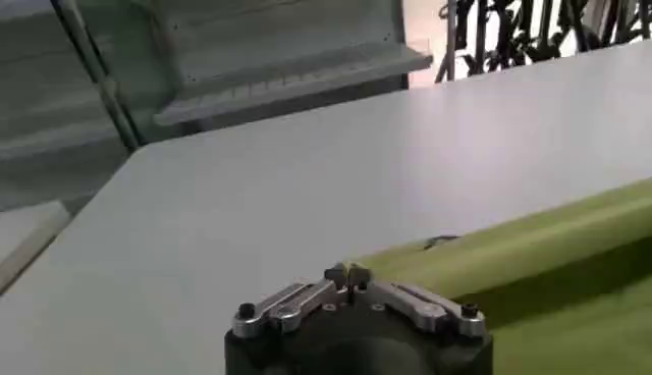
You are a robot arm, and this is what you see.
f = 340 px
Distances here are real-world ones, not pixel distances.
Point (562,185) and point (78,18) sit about 105.3 cm from each other.
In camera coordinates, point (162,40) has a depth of 124.6 cm.
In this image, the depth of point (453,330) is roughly 12.8 cm.
